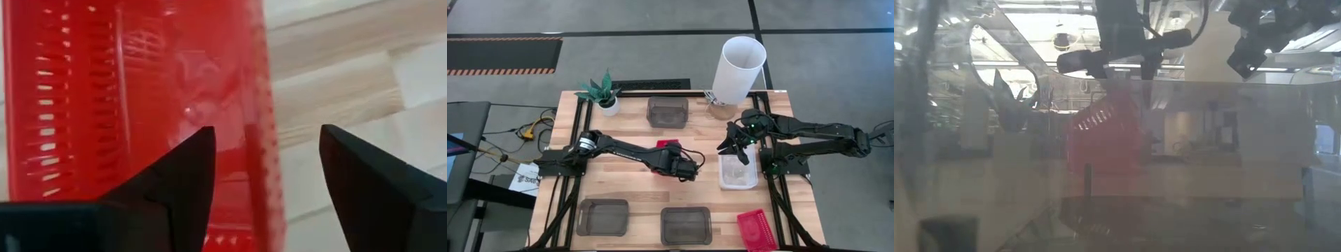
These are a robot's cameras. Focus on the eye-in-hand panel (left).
Does the hand's line of travel pass the red basket @ <129, 62> at a distance of 50 millimeters or less? Write 1 for yes and 0 for no.
=> 0
Along the approach axis, how far is the red basket @ <129, 62> ahead of the jaws? Give it in millimeters.
=> 86
